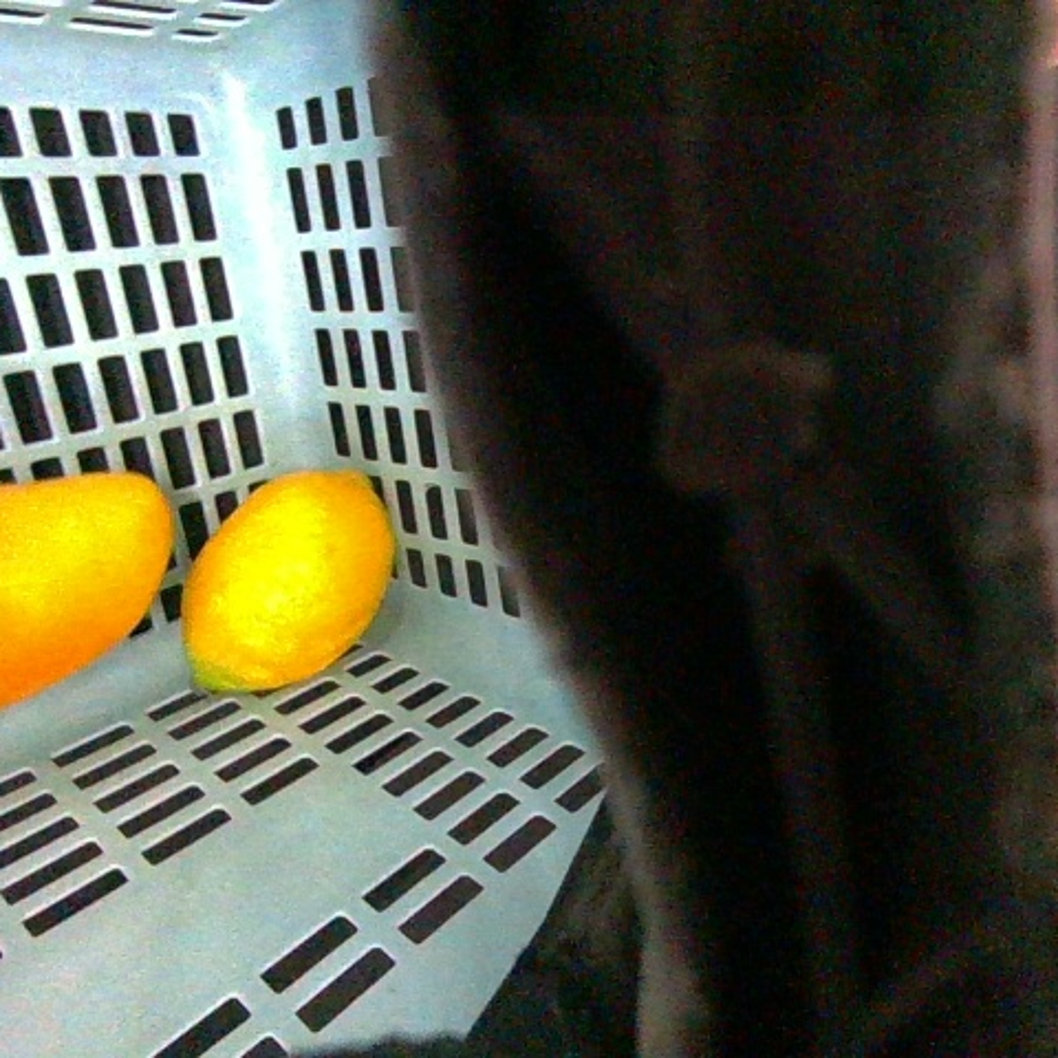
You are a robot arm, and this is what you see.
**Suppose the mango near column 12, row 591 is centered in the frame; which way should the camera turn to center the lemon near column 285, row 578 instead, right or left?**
right

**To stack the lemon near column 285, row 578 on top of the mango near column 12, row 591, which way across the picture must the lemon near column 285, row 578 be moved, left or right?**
left

